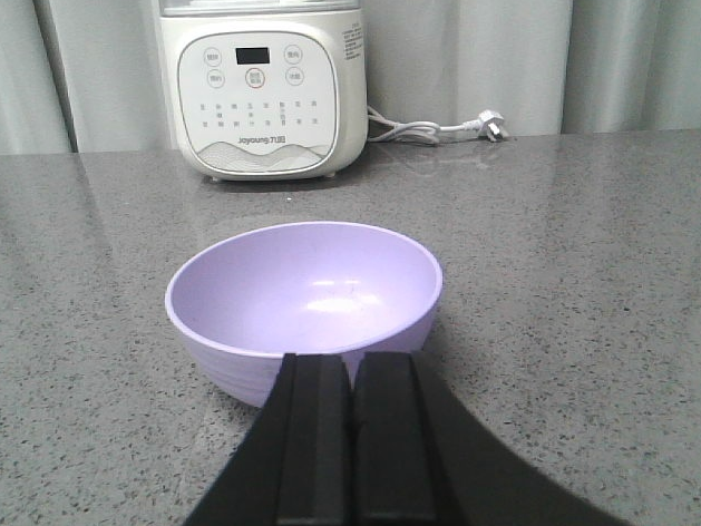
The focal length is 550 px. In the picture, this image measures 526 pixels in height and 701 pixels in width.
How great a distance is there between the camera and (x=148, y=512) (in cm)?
22.4

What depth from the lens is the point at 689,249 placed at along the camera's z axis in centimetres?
40.4

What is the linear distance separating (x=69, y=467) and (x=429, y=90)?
58.5 cm

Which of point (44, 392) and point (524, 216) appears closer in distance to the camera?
point (44, 392)

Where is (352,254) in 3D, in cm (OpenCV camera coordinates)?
(0.1, -0.5, 32.4)

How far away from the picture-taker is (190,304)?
0.273 metres

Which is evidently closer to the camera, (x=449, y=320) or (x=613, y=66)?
(x=449, y=320)

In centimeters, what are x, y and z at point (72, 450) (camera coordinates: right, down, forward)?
(-12.6, 8.5, 25.6)

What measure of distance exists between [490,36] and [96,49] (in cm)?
48.2

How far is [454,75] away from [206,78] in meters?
0.328

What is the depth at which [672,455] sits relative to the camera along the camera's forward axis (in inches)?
9.33

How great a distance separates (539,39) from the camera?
2.162 feet

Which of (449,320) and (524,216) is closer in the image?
(449,320)

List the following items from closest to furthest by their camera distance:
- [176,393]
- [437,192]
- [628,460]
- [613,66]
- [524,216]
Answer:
1. [628,460]
2. [176,393]
3. [524,216]
4. [437,192]
5. [613,66]

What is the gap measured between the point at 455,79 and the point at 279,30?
285 millimetres

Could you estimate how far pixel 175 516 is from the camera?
22.1cm

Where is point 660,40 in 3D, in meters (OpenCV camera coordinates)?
(0.391, -0.281, 0.693)

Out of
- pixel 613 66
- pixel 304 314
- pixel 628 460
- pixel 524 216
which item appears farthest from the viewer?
pixel 613 66

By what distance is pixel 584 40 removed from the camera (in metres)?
0.678

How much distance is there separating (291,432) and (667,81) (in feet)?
2.628

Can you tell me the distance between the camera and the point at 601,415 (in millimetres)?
260

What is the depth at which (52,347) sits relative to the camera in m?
0.330

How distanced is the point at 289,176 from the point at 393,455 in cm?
48.4
